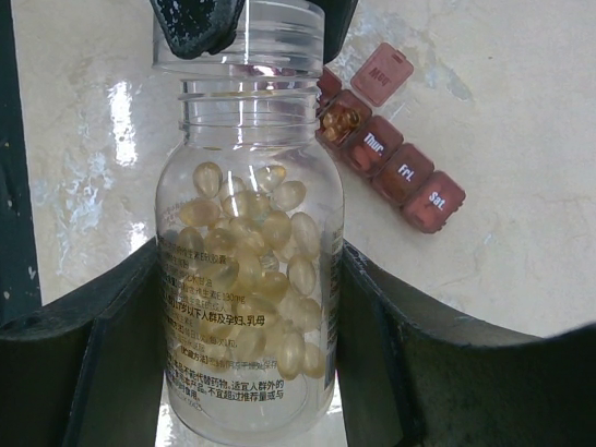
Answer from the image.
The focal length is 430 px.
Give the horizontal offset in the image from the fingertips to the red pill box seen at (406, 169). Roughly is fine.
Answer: 10 centimetres to the right
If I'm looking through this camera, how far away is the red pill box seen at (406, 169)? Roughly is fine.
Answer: 29 centimetres
